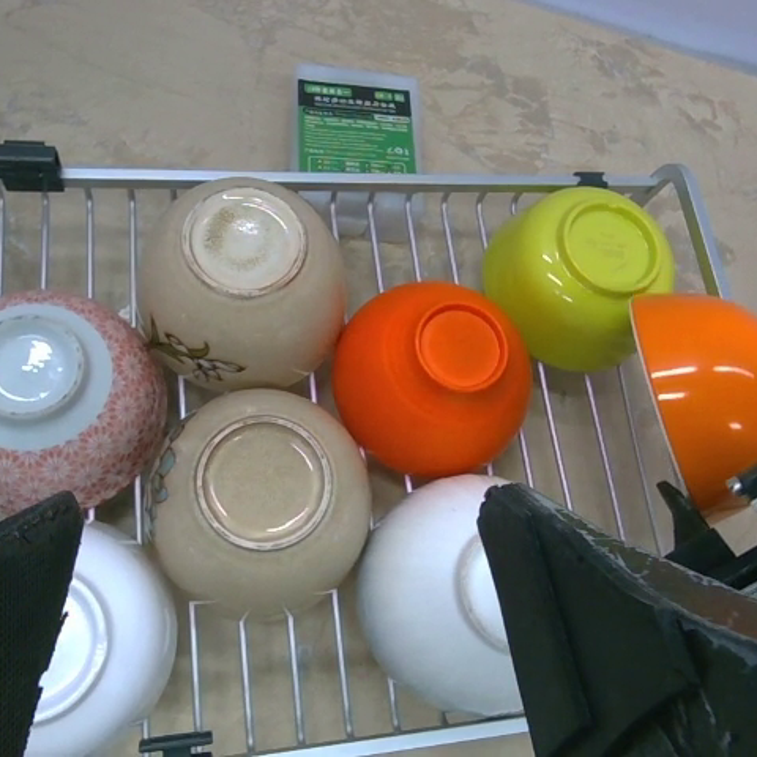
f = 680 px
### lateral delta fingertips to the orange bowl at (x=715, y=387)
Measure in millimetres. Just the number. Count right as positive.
164

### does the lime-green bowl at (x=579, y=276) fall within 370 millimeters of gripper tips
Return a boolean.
true

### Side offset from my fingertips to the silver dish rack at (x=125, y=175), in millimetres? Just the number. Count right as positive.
-101

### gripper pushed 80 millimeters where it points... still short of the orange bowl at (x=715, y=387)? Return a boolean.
true

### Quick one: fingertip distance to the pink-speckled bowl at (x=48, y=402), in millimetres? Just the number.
177

